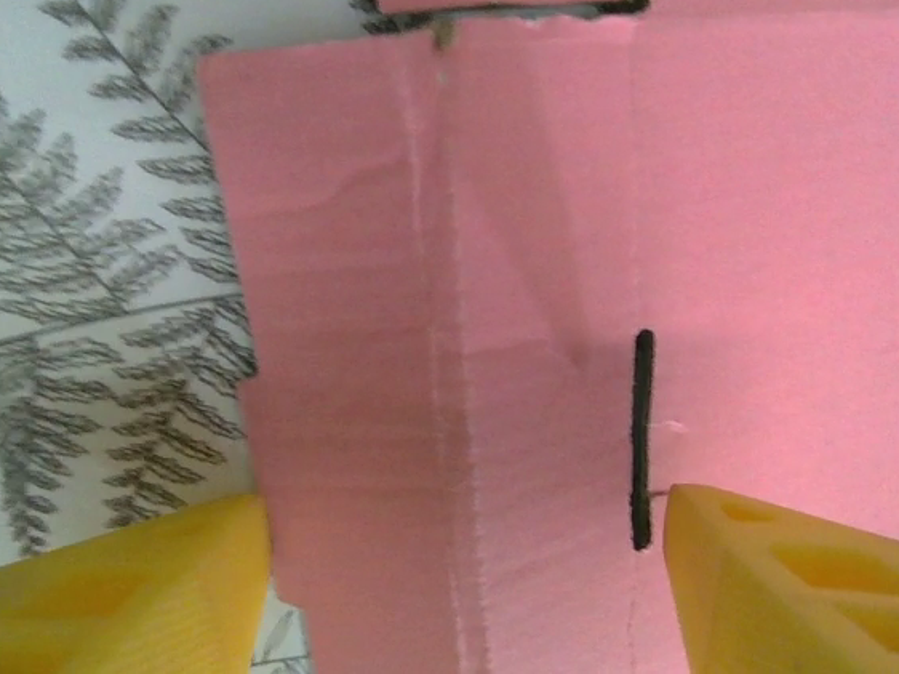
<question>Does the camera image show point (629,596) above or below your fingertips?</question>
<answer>below</answer>
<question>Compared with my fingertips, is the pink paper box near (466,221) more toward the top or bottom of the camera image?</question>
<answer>top</answer>
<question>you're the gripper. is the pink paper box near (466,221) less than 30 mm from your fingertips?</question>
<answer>no</answer>
